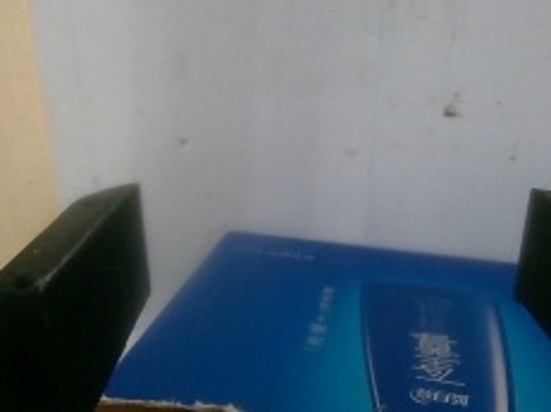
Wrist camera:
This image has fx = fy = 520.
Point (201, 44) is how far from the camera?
29.1 centimeters from the camera.
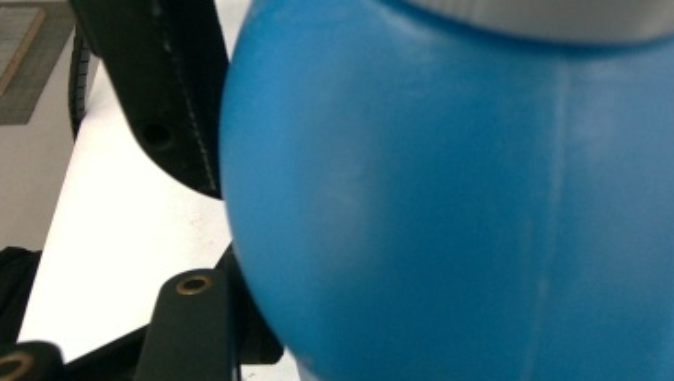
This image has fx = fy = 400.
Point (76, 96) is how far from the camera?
31.8 centimeters from the camera.
